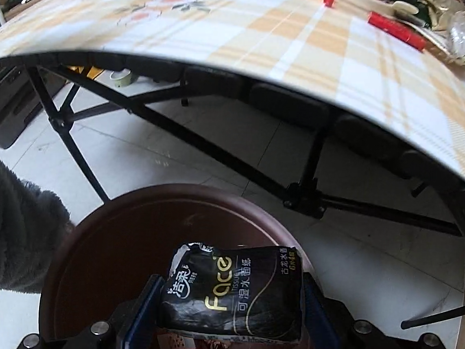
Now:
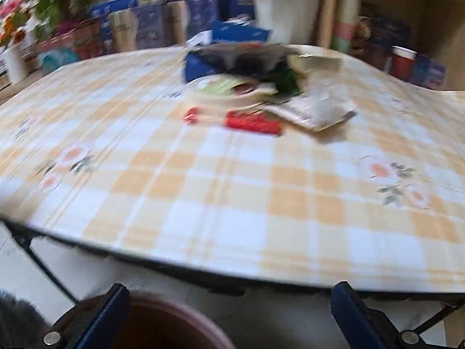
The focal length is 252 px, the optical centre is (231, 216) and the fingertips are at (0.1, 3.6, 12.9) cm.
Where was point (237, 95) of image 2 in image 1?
[377, 0]
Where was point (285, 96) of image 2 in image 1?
[419, 23]
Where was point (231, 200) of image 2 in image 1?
[406, 84]
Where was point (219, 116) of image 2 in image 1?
[361, 10]
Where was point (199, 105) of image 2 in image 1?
out of view
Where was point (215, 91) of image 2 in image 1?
out of view
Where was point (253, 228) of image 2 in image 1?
[436, 118]
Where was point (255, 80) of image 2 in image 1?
out of view
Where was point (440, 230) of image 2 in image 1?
out of view
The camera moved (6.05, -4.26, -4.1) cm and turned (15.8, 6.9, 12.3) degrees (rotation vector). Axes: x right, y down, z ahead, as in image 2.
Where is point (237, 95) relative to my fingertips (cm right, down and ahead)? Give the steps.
Same point in image 1: (377, 0)
Lens distortion: too large to triangulate
Estimated depth ~ 22.1 cm
Right of the camera ~ 0.6 cm
Down from the camera ~ -11.5 cm
Offset = (right, down, depth) - fingertips = (0.6, -11.5, 22.1) - (0.1, 3.6, 12.9) = (0.5, -15.1, 9.2) cm
Between the fingers? no
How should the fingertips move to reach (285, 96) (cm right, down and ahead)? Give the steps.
Same point in image 1: (419, 23)
Lens distortion: too large to triangulate
Estimated depth ~ 23.1 cm
Right of the camera ~ 5.5 cm
Down from the camera ~ -12.1 cm
Offset = (right, down, depth) - fingertips = (5.5, -12.1, 23.1) - (0.1, 3.6, 12.9) = (5.4, -15.7, 10.2) cm
Between the fingers? no
